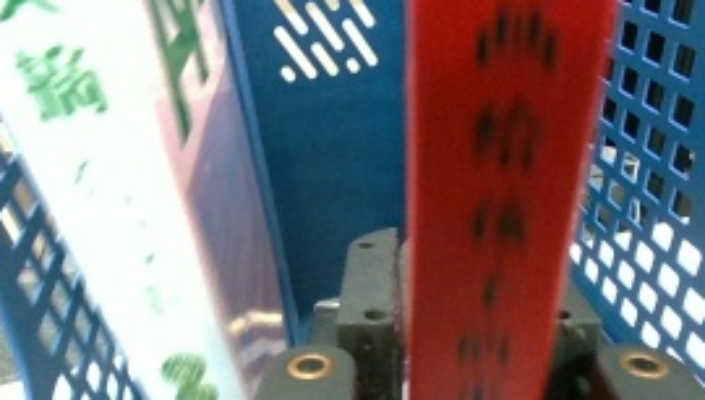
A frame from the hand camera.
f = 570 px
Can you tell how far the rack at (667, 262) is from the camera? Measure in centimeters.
Approx. 24.1 cm
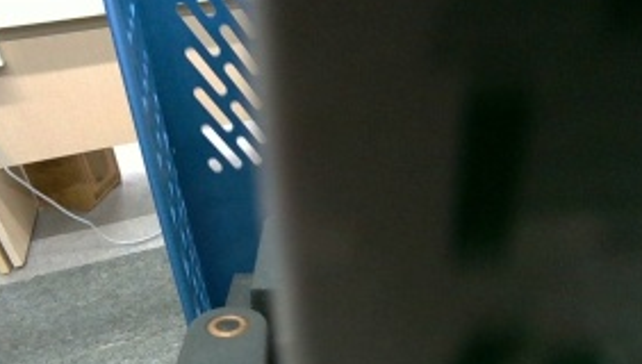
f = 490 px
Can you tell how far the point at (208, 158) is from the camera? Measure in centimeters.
Approx. 25.2 cm
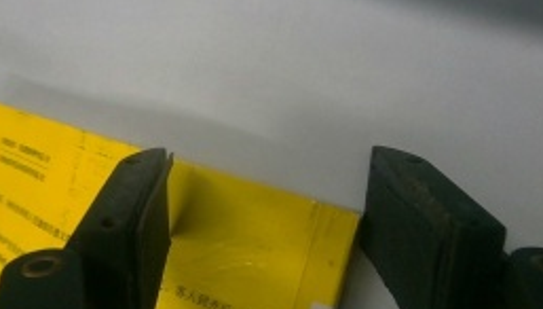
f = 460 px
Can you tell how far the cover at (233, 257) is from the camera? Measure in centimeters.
Approx. 11.6 cm
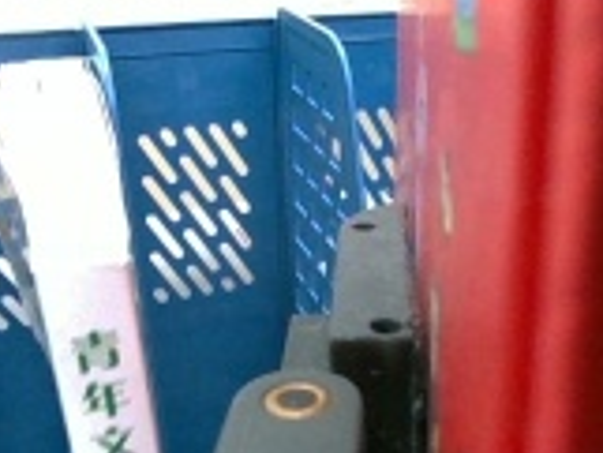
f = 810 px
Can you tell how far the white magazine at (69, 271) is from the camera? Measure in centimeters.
Approx. 15.9 cm
